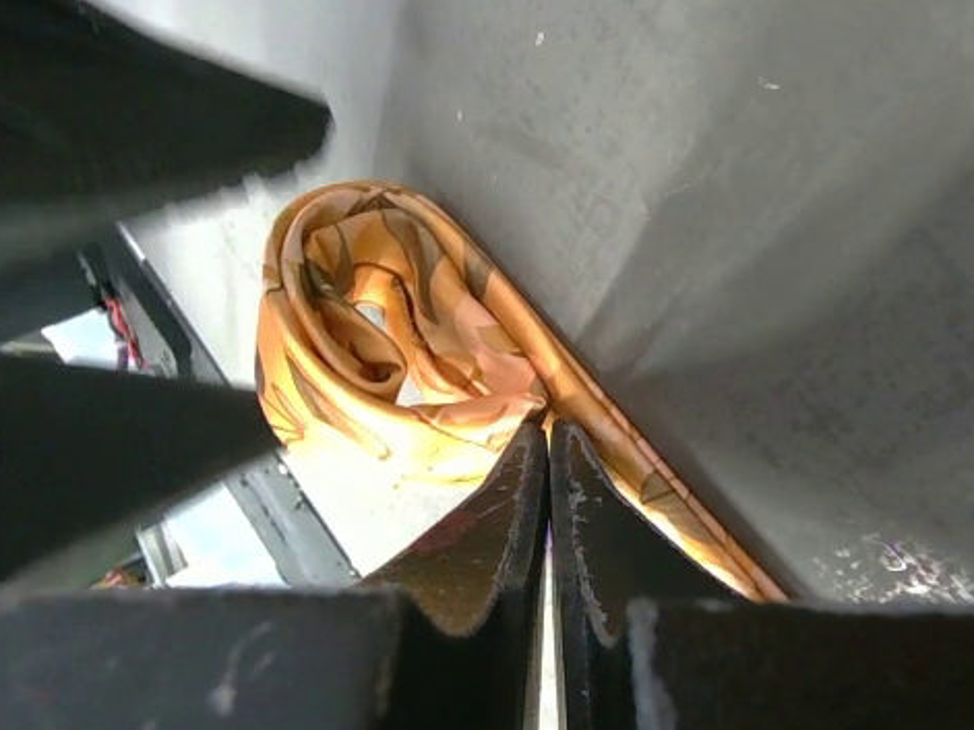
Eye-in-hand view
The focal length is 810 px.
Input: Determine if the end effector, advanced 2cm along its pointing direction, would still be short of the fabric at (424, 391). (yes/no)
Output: no
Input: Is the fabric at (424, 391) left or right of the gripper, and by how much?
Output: Something like 2.3cm left.
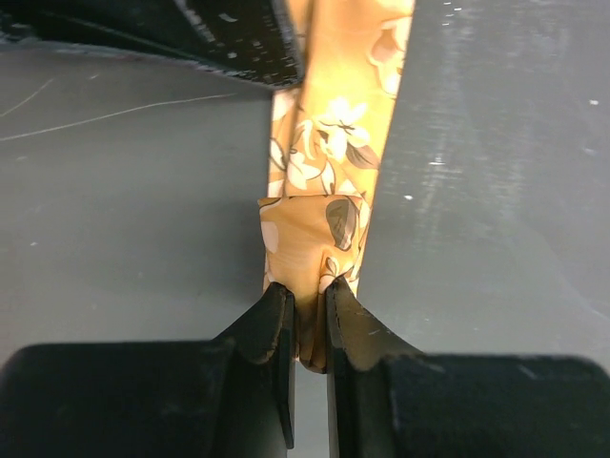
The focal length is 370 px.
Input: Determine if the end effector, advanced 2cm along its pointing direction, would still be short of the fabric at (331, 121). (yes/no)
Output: yes
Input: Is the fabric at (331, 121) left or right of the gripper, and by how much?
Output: Something like 0.6cm right.
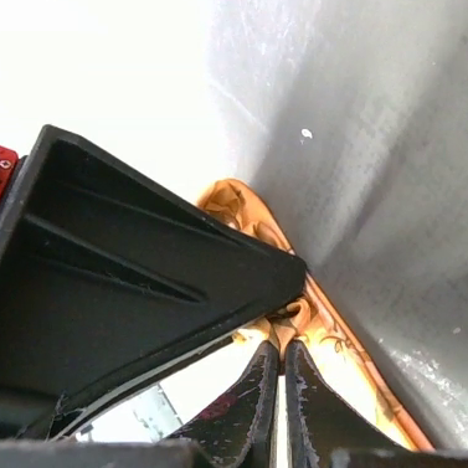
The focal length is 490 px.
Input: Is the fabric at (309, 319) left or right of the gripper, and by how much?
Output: Something like 0.8cm right.
